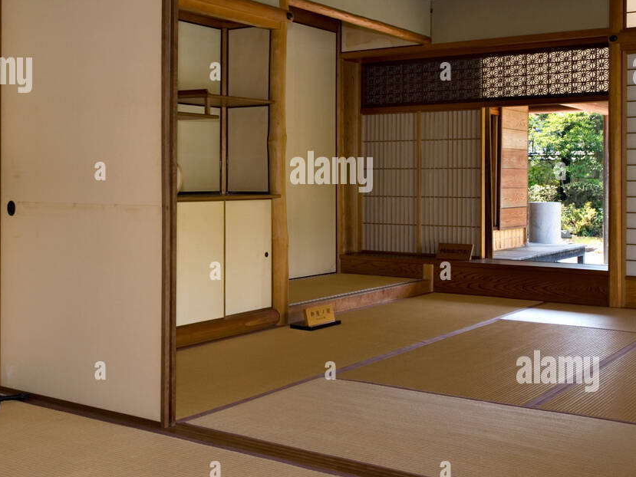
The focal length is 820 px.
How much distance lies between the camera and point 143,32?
3434 millimetres

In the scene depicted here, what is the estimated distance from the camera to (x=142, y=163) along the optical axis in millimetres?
3480

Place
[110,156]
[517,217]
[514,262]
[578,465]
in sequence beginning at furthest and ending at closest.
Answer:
[517,217], [514,262], [110,156], [578,465]

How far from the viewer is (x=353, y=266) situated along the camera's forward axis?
26.4 feet

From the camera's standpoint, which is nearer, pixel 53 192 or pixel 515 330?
pixel 53 192

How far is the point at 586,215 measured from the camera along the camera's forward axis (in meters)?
13.2

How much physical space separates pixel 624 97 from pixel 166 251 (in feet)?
15.2

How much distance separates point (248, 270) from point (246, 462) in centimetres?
268

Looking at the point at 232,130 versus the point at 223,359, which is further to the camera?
the point at 232,130

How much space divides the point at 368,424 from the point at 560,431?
2.55ft

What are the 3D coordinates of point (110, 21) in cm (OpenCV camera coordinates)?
(-90, -94, 354)

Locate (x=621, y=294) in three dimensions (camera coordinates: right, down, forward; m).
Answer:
(2.47, 0.46, 6.68)

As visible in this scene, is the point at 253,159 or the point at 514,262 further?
the point at 514,262

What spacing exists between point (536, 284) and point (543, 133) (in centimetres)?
736

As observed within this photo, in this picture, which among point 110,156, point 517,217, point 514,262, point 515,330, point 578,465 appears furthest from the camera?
point 517,217

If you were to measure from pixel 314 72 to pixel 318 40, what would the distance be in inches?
12.8

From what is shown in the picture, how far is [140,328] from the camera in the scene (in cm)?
349

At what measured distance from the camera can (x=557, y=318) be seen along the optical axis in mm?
6186

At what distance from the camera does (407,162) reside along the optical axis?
807 cm

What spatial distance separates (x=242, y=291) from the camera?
18.2 feet

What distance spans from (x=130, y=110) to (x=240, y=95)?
2359mm

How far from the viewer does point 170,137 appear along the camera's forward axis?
3382mm

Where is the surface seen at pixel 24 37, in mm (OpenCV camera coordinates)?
(-1380, -943, 3852)
